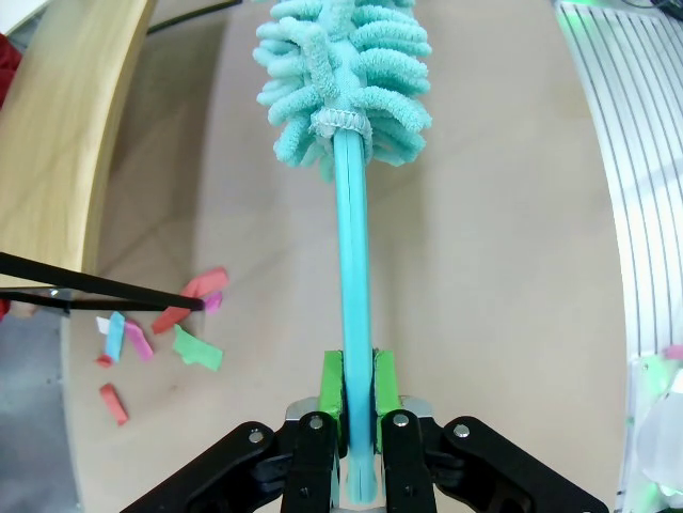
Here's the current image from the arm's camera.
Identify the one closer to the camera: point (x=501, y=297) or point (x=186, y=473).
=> point (x=186, y=473)
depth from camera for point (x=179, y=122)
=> 40.0 cm
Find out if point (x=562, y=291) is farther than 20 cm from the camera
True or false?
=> true
